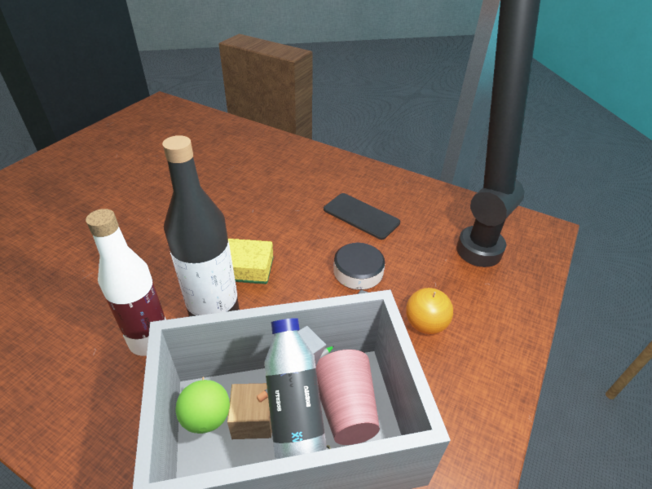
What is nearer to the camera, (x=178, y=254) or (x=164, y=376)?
(x=164, y=376)

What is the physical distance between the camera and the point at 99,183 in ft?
3.09

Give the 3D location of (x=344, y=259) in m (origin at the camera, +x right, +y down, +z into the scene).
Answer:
(0.030, 0.025, 0.747)

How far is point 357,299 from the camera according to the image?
57.5cm

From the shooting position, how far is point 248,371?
0.63 m

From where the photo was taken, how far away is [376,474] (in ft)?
1.54

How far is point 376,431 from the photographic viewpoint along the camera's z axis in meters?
0.53

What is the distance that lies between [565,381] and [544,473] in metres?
0.34

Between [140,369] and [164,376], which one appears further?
[140,369]

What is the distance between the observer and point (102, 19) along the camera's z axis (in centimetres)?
198.0

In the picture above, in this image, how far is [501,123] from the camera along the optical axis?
64.3 cm

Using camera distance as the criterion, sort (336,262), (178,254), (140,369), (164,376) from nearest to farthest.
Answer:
(164,376)
(178,254)
(140,369)
(336,262)

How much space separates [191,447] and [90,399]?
160mm

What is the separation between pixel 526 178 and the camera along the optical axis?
2.38 metres

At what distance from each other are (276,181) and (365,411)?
574 millimetres

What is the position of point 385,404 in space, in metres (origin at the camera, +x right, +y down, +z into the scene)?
(0.078, 0.212, 0.596)

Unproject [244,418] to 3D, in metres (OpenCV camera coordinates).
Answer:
(-0.095, 0.203, 0.526)

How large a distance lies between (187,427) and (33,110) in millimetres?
1978

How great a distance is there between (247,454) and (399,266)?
0.39 metres

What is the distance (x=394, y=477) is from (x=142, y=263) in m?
0.39

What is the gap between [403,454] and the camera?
445mm

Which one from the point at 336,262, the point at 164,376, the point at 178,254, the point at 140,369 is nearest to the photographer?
the point at 164,376
